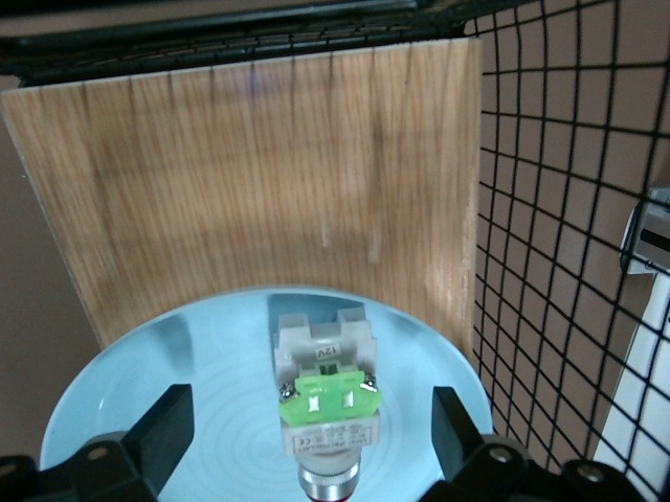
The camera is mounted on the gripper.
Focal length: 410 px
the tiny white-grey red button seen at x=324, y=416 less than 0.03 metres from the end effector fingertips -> yes
